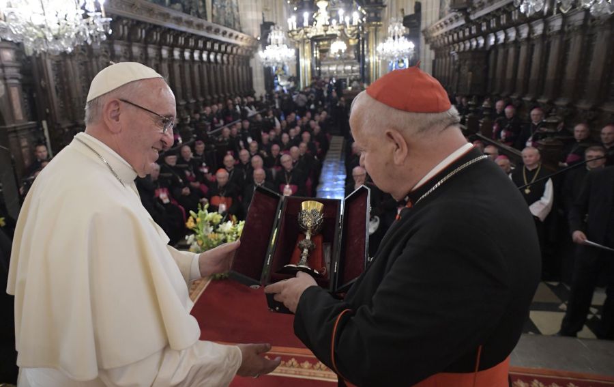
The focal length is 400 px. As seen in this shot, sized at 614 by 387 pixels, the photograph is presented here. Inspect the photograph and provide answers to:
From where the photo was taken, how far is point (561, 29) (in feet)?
30.8

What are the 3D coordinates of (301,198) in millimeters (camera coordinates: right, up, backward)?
(-34, -32, -2635)

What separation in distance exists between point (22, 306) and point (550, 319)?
4.82 metres

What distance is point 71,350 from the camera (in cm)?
137

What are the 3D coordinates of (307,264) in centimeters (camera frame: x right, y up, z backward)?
(0, -42, -232)

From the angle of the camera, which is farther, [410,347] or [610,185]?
[610,185]

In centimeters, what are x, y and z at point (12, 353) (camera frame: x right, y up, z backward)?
(-198, -108, -265)

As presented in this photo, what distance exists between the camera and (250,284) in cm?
208

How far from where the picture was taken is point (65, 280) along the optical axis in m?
1.40

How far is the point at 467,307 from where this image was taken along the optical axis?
1.08 metres

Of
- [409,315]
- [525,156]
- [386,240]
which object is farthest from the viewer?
[525,156]

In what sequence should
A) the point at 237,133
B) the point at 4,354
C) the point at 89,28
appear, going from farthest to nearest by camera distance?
the point at 237,133 → the point at 89,28 → the point at 4,354

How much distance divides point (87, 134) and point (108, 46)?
11.0m

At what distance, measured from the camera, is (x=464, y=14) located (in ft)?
48.4

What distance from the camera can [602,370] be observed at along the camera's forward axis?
9.50 feet

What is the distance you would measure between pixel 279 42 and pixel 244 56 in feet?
10.3

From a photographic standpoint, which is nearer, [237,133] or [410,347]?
[410,347]

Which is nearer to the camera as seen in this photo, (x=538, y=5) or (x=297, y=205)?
(x=297, y=205)

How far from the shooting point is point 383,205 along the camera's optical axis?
5719mm

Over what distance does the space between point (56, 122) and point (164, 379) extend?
9.32 m

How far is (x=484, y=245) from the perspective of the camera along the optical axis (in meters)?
1.09

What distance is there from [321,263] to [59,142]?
28.9ft

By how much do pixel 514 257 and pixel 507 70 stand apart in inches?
542
